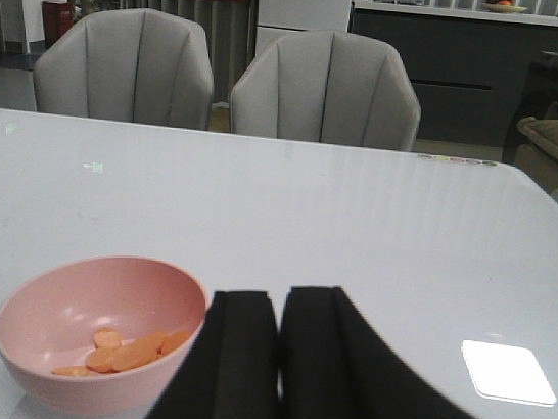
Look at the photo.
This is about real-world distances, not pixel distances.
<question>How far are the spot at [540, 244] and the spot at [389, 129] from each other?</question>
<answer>Approx. 26.8 inches</answer>
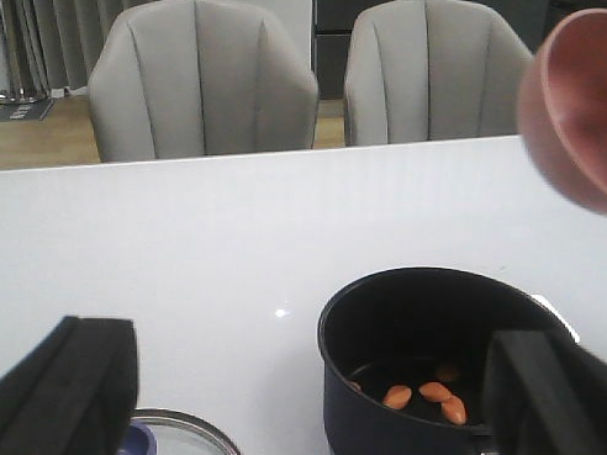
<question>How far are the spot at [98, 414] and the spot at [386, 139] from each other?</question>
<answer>Approx. 53.3 inches</answer>
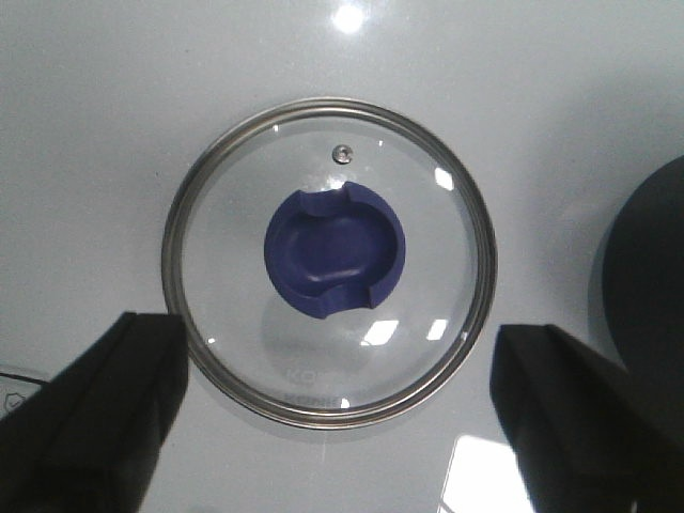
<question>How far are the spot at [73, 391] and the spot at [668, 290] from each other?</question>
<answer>Approx. 9.1 inches</answer>
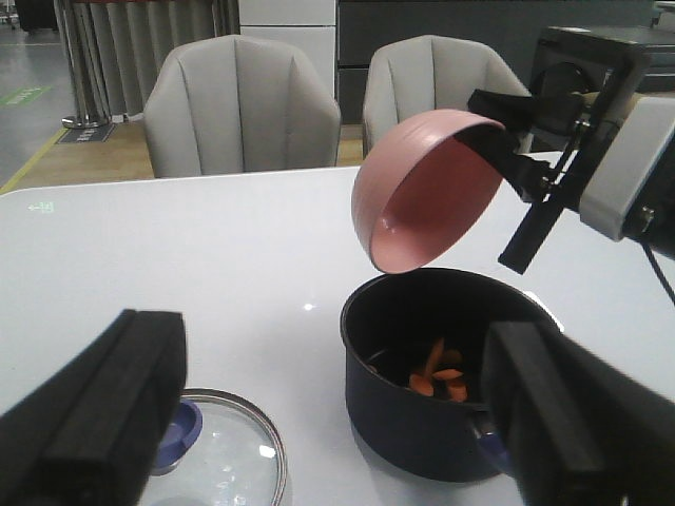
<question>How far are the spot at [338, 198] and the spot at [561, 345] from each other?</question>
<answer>Approx. 29.4 inches</answer>
